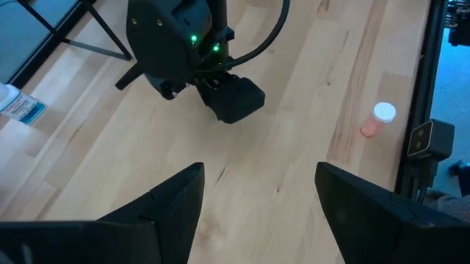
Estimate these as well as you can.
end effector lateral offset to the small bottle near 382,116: 17.6 centimetres right.
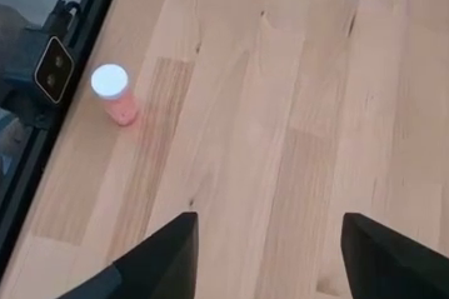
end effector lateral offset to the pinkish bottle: 10.1 centimetres left.
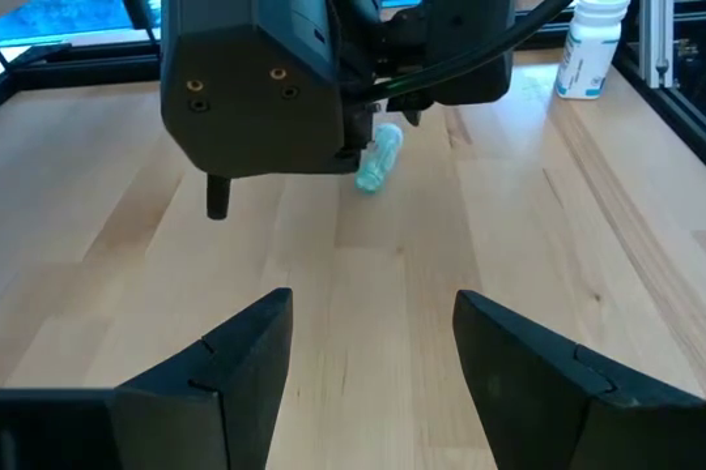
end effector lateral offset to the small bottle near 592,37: 20.9 centimetres right.
